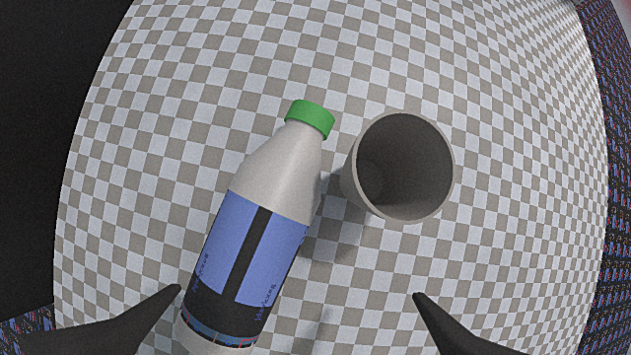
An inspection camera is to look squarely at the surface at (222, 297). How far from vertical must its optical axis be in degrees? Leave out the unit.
4
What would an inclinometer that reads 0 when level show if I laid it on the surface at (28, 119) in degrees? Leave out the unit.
90
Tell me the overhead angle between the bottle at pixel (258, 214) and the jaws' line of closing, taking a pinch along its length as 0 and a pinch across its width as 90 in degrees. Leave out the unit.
67
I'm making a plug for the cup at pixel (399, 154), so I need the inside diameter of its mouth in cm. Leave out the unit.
5.0
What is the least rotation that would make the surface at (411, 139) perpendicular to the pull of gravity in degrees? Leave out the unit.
84
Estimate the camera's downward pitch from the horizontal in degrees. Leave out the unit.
82
